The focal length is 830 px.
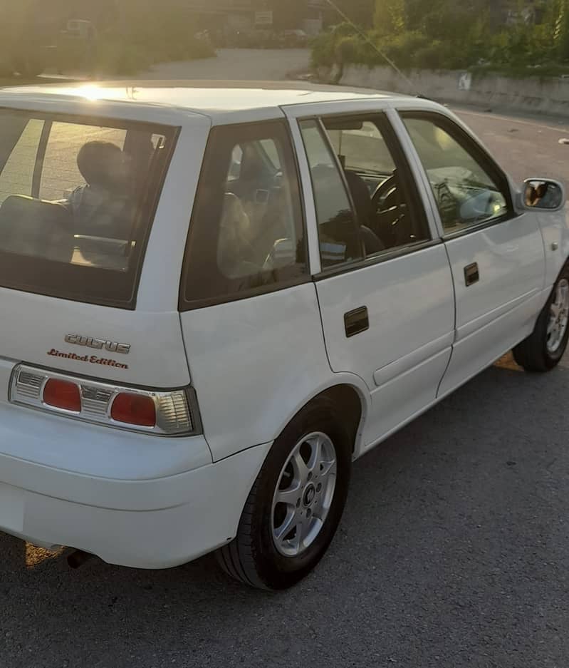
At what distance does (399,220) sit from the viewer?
364 centimetres

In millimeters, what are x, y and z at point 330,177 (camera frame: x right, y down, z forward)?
(176, -601, 3188)

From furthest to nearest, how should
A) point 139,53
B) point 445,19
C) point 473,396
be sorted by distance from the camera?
point 139,53 > point 445,19 > point 473,396

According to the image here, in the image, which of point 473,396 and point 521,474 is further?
point 473,396

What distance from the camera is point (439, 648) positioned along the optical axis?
2863 mm

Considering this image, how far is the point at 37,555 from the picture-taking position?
328 centimetres

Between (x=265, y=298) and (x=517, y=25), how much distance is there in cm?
3191

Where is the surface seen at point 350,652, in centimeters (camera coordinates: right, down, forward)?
(22, 109, 283)

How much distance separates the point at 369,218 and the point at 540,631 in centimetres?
173

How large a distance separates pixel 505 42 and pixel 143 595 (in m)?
29.4

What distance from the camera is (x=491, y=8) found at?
3325 cm

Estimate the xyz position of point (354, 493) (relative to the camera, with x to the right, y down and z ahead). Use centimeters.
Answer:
(33, 75, 387)

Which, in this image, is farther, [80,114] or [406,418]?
[406,418]

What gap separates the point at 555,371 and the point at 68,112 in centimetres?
383

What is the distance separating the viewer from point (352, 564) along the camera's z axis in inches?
131

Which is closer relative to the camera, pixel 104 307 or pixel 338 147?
pixel 104 307

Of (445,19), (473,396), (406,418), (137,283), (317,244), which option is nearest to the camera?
(137,283)

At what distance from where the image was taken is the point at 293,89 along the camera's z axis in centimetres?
349

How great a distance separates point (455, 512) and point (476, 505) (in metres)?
0.13

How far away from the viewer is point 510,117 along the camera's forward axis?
75.5ft

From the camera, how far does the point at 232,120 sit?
2727 millimetres

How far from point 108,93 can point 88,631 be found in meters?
1.91

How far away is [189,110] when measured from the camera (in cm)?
268
